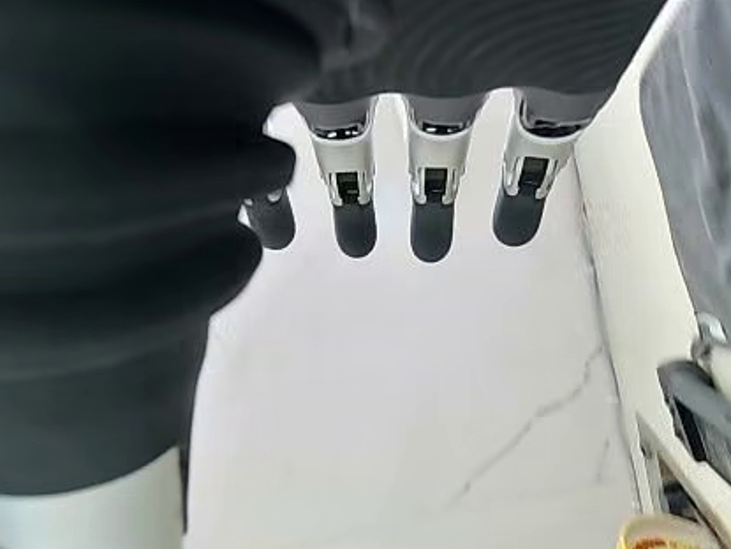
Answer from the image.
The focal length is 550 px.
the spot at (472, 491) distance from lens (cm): 86.7
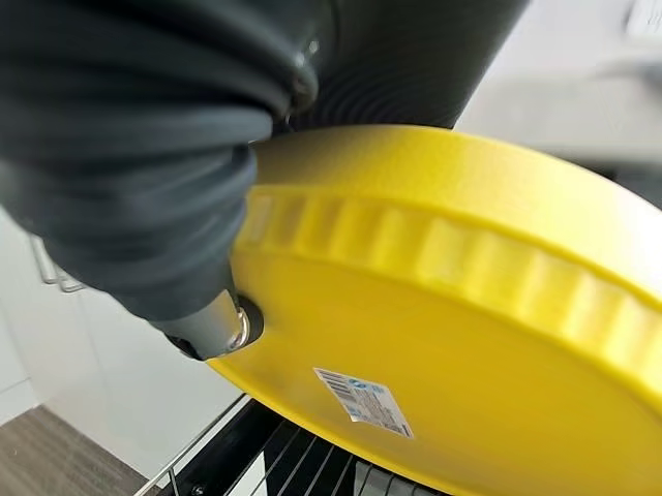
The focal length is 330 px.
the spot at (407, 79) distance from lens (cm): 7.3
